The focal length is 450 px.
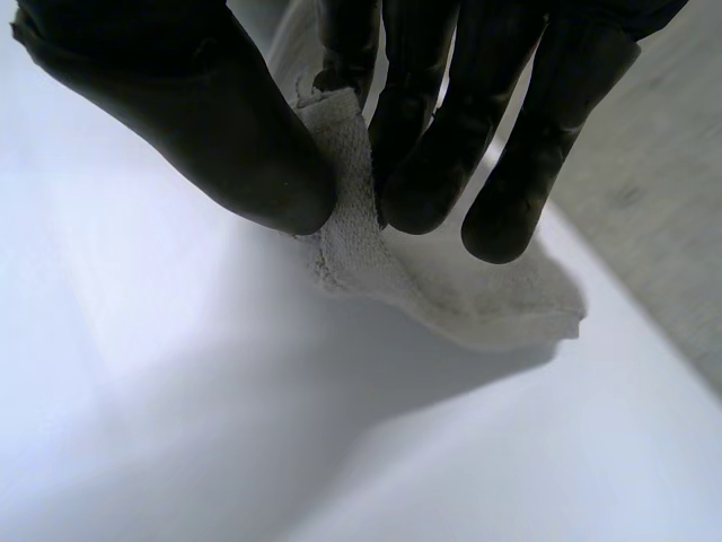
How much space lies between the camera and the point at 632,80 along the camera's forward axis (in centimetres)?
48.8

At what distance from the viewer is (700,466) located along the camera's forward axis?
0.41 m

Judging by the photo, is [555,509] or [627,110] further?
[627,110]

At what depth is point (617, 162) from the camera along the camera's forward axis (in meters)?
0.51

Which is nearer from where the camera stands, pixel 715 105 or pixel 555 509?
pixel 555 509

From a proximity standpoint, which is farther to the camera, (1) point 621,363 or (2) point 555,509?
(1) point 621,363

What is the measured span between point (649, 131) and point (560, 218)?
0.438 ft

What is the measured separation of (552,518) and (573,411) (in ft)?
0.33

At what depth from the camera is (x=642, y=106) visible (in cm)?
48.4

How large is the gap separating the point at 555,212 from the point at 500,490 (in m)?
0.38

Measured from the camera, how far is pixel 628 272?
1.692ft

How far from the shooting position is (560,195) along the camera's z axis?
560 millimetres

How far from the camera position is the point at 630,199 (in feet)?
1.66

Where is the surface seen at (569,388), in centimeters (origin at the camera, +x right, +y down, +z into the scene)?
(18.7, 10.7, 38.9)

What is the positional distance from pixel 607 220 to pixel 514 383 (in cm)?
27.6

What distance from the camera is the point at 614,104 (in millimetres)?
503

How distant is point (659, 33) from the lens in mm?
465

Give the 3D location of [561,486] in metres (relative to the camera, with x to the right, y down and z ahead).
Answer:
(0.151, 0.161, 0.325)

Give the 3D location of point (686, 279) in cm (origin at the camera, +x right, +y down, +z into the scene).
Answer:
(35.6, 1.3, 47.6)

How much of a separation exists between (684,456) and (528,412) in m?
0.18

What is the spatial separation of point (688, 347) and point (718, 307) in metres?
0.05
